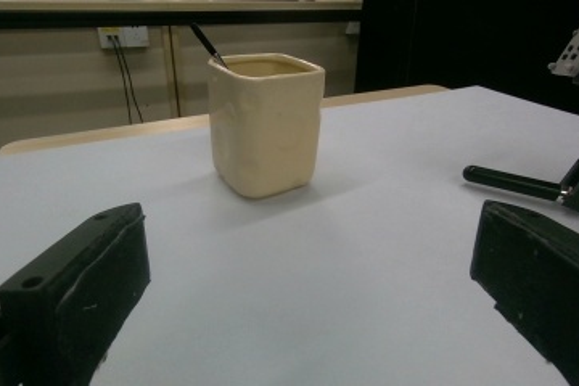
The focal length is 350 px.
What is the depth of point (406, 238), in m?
0.276
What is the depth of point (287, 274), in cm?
23.8
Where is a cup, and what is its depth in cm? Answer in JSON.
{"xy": [264, 92], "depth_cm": 25.7}
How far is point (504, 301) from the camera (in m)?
0.080
